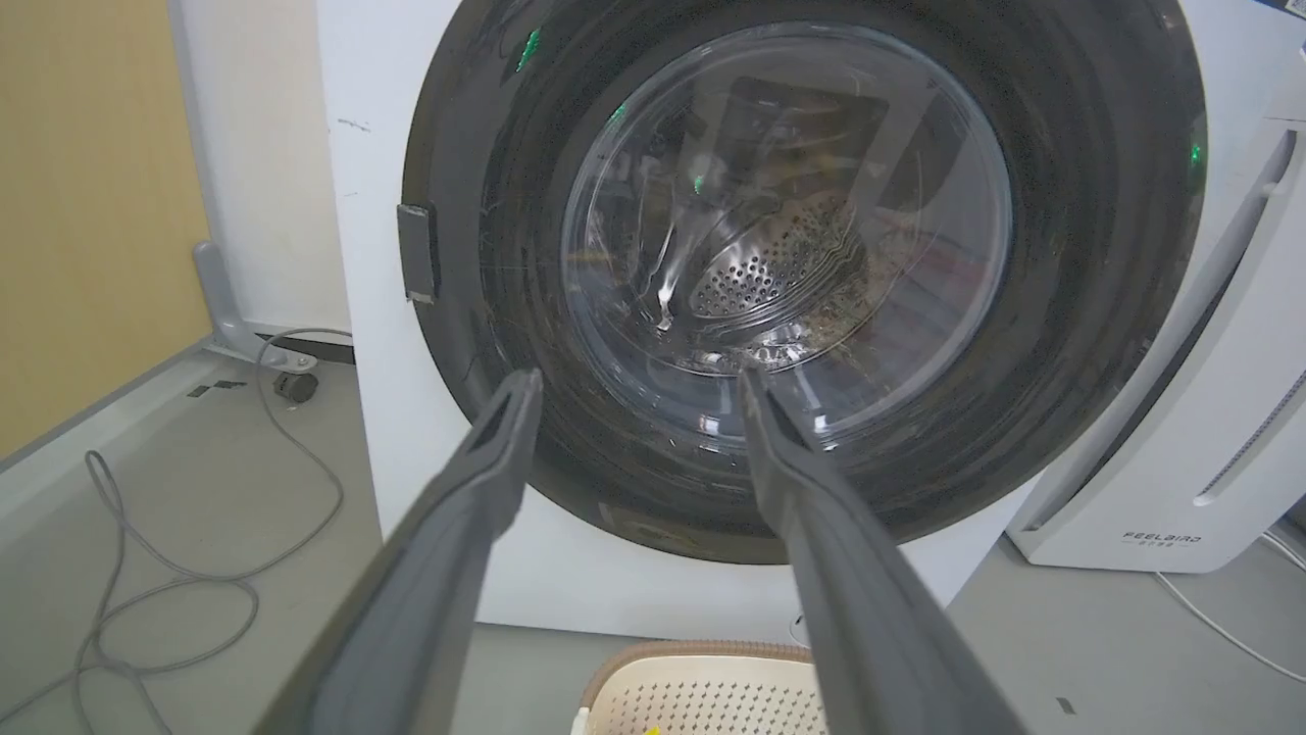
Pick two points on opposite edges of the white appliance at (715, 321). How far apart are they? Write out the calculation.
True size ~ 54.7 cm
Endpoints: (351, 321), (1161, 321)
Size in pixels = 1161 - 351 = 810 px
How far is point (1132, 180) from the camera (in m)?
0.265
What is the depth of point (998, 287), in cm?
34.3
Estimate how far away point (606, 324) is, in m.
0.397
